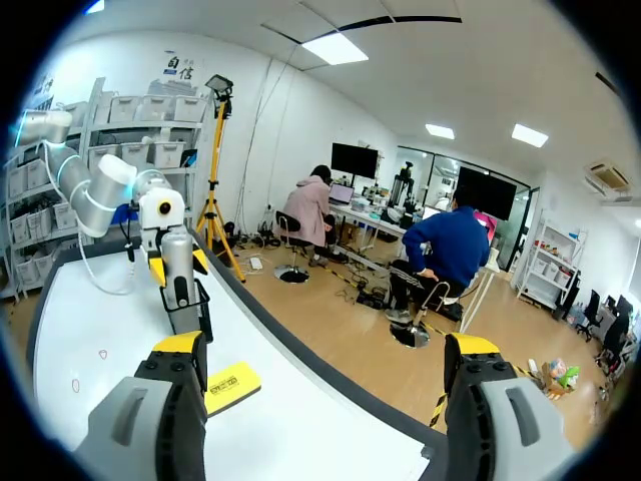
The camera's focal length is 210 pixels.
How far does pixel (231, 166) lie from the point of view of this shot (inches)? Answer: roughly 94.8 in
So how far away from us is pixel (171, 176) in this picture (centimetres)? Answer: roughly 177.0 cm
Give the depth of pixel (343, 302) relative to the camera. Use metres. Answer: roughly 1.894 m
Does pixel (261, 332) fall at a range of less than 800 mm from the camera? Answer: yes
